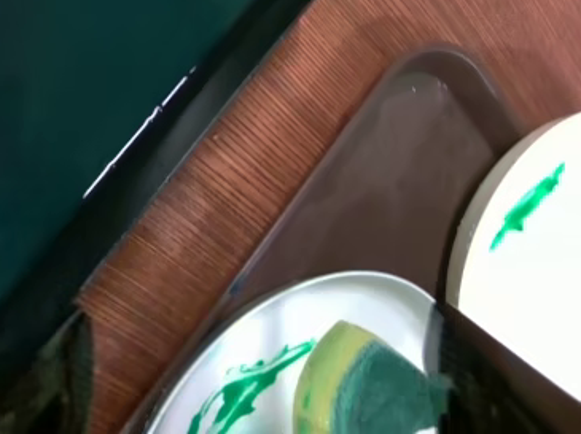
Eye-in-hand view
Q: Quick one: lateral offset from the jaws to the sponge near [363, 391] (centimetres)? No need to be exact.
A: right: 4
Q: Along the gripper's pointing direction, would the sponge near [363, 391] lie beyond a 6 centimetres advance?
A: Yes
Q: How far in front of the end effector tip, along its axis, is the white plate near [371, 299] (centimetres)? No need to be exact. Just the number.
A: 12
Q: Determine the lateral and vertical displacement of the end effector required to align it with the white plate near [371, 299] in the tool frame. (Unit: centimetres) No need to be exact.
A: right: 5, down: 10
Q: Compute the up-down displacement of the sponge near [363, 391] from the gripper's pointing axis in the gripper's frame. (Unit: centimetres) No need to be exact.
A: down: 12
